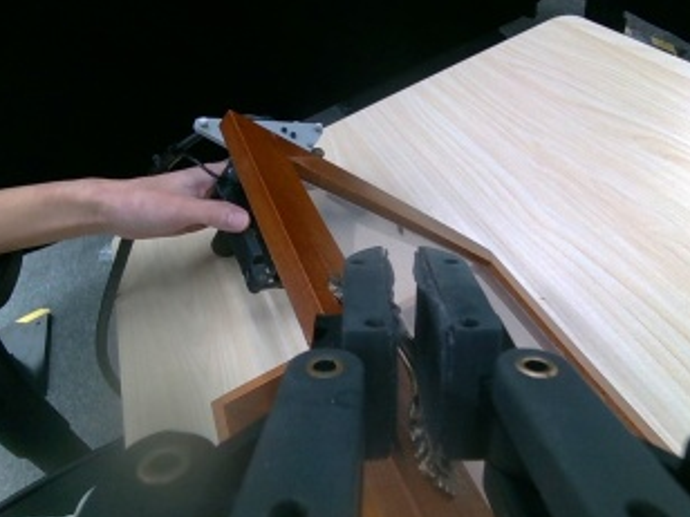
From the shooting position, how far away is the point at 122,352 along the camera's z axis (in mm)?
433

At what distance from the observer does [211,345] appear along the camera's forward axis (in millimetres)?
408

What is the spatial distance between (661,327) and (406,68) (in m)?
0.728

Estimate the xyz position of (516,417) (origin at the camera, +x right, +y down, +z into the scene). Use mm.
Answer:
(23, 22, 66)

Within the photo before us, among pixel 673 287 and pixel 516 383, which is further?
pixel 673 287

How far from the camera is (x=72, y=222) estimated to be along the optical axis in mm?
393

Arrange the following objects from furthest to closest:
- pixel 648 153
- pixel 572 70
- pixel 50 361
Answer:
1. pixel 50 361
2. pixel 572 70
3. pixel 648 153

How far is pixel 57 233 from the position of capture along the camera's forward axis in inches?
15.78

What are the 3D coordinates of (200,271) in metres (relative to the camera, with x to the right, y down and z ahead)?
(-0.139, 0.013, 0.472)

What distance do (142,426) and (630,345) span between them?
354 mm

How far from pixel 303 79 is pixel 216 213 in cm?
56.9

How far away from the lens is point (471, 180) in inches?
17.58

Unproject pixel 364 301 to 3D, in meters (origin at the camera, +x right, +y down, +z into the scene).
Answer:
(0.004, 0.008, 0.090)

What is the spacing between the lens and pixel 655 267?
0.337 m

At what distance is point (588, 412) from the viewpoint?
6.1cm

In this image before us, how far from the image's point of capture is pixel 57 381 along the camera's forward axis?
143.2 cm

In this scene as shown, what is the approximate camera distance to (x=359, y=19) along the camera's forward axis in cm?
82.1

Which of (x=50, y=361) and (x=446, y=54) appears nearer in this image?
(x=446, y=54)

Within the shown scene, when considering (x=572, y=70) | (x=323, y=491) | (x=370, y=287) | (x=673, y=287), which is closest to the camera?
(x=323, y=491)

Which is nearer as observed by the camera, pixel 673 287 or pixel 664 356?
pixel 664 356

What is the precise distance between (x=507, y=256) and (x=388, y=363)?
32.1cm

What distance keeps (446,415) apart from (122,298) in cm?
46.1

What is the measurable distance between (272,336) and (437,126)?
0.282m
